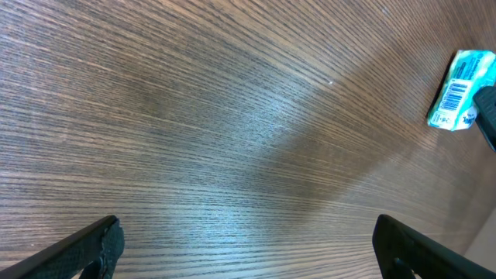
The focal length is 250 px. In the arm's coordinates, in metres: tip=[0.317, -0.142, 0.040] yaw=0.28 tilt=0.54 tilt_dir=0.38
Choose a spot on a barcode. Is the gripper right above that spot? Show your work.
Barcode: pixel (457, 89)
Going straight down, the gripper lands at: (195, 166)
Offset right in the picture ≈ 0.253 m
Offset up in the picture ≈ 0.022 m
Picture right, in the arm's axes = (cos(yaw), sin(yaw)) = (cos(0.28), sin(0.28)) = (0.961, 0.276)
Picture up, in the arm's axes = (-sin(yaw), cos(yaw)) = (-0.276, 0.961)
Move = offset right × picture right + offset up × picture up = 0.253 × (0.961, 0.276) + 0.022 × (-0.276, 0.961) = (0.237, 0.091) m
New position = tip + move = (0.317, -0.142) + (0.237, 0.091) = (0.554, -0.051) m
Length of the move = √(0.237² + 0.091²) = 0.254 m
Lined up (within 0.02 m)? 0.254 ≥ 0.02, so no
